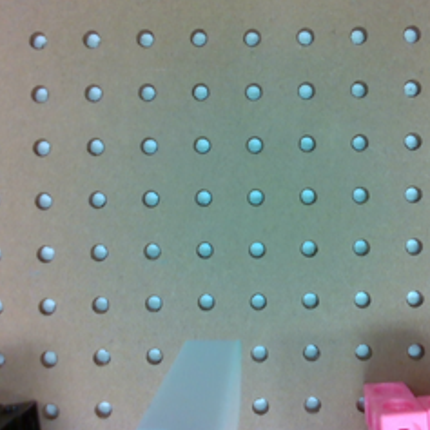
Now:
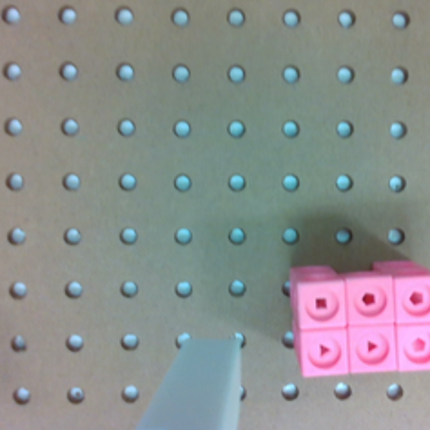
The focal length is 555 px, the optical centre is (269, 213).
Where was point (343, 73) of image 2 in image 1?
[411, 192]
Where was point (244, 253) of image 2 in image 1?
[318, 369]
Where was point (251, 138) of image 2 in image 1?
[323, 257]
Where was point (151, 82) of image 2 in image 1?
[227, 207]
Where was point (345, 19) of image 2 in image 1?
[411, 142]
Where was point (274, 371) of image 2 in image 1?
out of view
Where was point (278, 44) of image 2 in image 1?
[347, 168]
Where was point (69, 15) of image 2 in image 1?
[151, 146]
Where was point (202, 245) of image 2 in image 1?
[277, 362]
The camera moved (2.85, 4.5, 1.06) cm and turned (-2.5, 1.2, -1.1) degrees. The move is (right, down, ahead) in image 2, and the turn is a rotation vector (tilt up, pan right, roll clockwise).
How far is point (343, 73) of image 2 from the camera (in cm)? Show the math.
Match in image 1: (411, 192)
Lens distortion: small
Without the rotation = (411, 192) rotated by (2.5, -1.2, 1.1) degrees = (400, 170)
Parallax in y = 170 - 73 = 97 px
Pixels from centre = 170 - 213 = -43 px
Depth = (focal length × move down - pixels from centre × move ahead) / parallax = (555 × 4.5 - (-43) × 1.06) / 97 = (2497.5 - (-45.58)) / 97 = 2543.08 / 97 = 26.2 cm
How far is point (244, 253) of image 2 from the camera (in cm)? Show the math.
Match in image 1: (318, 369)
Lens distortion: small
Without the rotation = (318, 369) rotated by (2.5, -1.2, 1.1) degrees = (303, 344)
Parallax in y = 344 - 253 = 91 px
Pixels from centre = 344 - 213 = 131 px
Depth = (focal length × move down - pixels from centre × move ahead) / parallax = (555 × 4.5 - 131 × 1.06) / 91 = (2497.5 - 138.86) / 91 = 2358.64 / 91 = 25.9 cm
